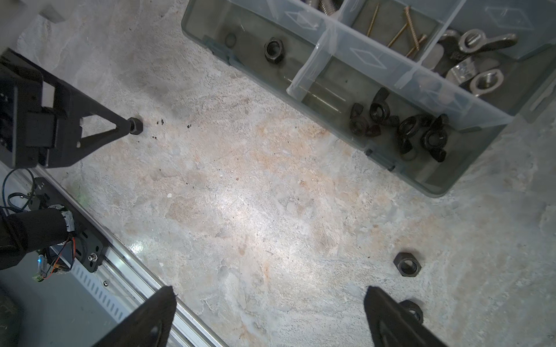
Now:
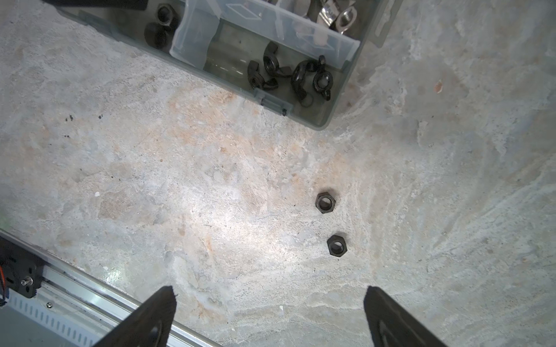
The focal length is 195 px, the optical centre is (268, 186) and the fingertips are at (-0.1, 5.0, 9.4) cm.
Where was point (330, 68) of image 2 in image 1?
[449, 128]
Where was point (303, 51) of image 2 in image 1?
[418, 104]
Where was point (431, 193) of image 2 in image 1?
[545, 288]
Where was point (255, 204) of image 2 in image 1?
[325, 245]
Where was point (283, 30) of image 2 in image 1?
[406, 82]
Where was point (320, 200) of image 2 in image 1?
[402, 261]
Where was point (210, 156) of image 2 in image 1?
[288, 186]
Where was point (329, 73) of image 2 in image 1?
[444, 131]
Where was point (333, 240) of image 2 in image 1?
[409, 307]
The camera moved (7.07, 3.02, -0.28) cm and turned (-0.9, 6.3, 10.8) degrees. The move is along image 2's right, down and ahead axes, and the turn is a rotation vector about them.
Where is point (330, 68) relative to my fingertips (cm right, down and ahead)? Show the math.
Match in image 1: (449, 128)
Lens distortion: small
Without the rotation = (449, 128) rotated by (0.9, -6.3, -10.8) degrees = (401, 101)
Disparity in x = 401 − 330 = 71 px
Pixels from centre = 401 − 268 = 133 px
Depth = (focal length × move right − pixels from centre × move ahead) ÷ disparity = (195 × 7.07 − 133 × (-0.28)) ÷ 71 = (1378.65 − (-37.24)) ÷ 71 = 1415.89 ÷ 71 = 19.9 cm
Right of the camera ≈ 6.4 cm
Down from the camera ≈ -11.3 cm
From the fingertips = (right, down, depth) − fingertips = (6.4, -11.3, 19.9) − (-0.1, 5.0, 9.4) = (6.5, -16.3, 10.5) cm
Between the fingers? no
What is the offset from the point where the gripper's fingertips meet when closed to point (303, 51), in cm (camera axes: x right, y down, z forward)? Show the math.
Match in image 1: (418, 104)
Lens distortion: small
Without the rotation = (418, 104) rotated by (0.9, -6.3, -10.8) degrees = (371, 83)
Disparity in x = 371 − 303 = 68 px
Pixels from centre = 371 − 268 = 103 px
Depth = (focal length × move right − pixels from centre × move ahead) ÷ disparity = (195 × 7.07 − 103 × (-0.28)) ÷ 68 = (1378.65 − (-28.84)) ÷ 68 = 1407.49 ÷ 68 = 20.7 cm
Right of the camera ≈ 3.7 cm
Down from the camera ≈ -13.5 cm
From the fingertips = (right, down, depth) − fingertips = (3.7, -13.5, 20.7) − (-0.1, 5.0, 9.4) = (3.8, -18.5, 11.3) cm
Between the fingers? no
